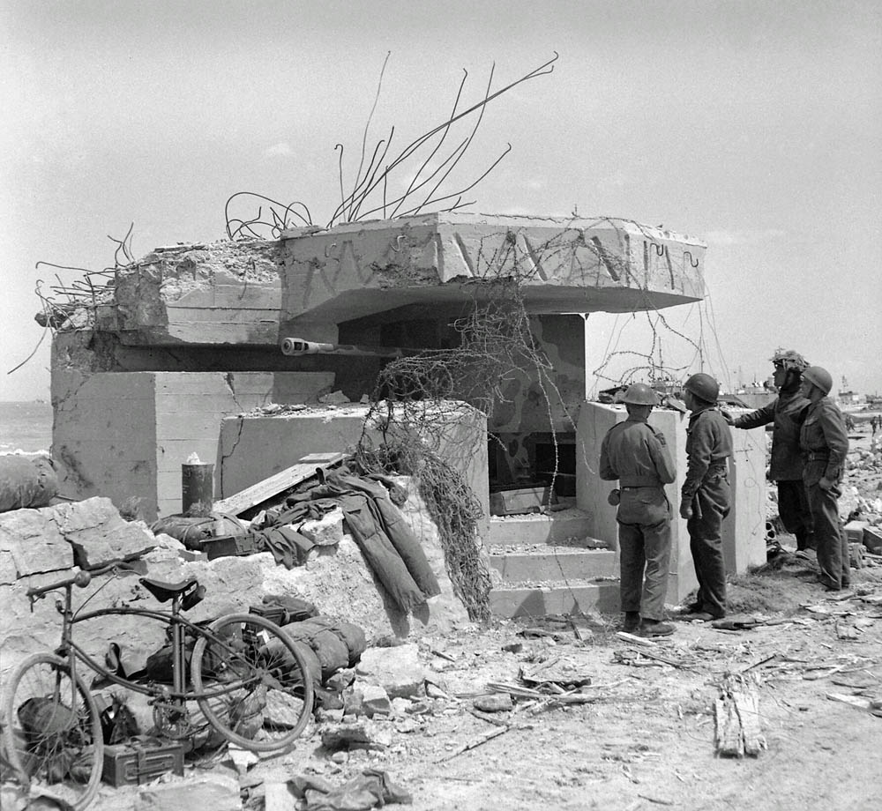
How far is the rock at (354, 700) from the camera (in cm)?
487.5
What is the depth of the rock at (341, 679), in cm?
511.7
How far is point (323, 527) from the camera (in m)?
6.238
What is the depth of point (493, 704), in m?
5.113
